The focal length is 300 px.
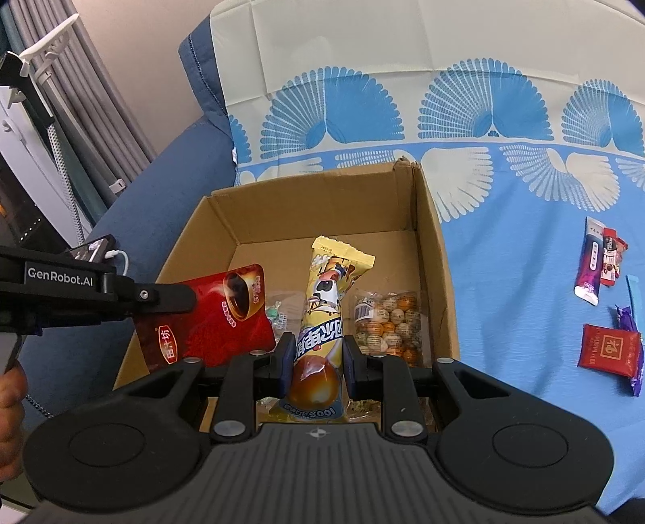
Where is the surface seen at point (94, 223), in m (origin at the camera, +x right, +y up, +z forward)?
(-0.676, 0.140, 0.721)

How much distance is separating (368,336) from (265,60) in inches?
20.50

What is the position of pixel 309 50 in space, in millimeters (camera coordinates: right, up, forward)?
(-17, 399, 444)

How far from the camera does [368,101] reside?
1.524 feet

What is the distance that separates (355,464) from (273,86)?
59.4 centimetres

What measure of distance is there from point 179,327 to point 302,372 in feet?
0.378

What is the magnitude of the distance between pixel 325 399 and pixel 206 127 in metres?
0.633

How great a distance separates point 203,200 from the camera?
0.382m

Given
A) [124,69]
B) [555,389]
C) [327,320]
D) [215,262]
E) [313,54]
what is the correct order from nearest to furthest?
[327,320], [555,389], [215,262], [313,54], [124,69]

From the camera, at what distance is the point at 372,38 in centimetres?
40.8

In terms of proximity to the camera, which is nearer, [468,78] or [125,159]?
[468,78]

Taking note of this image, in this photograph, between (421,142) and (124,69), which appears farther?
(124,69)

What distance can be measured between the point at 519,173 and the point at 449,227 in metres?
0.180

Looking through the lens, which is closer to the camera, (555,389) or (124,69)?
(555,389)

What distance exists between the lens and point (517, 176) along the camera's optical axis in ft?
1.330

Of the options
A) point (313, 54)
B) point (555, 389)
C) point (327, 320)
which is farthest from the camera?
point (313, 54)

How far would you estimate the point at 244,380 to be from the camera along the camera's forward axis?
7.9cm

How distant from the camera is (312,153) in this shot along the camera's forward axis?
515 mm

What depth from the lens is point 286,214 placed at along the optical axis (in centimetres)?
40.4

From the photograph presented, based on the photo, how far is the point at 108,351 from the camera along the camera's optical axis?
283mm

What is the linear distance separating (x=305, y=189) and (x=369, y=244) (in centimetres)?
10.8

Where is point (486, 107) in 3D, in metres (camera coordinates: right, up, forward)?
(0.296, 0.287, 0.417)

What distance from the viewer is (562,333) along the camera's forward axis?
0.254 m
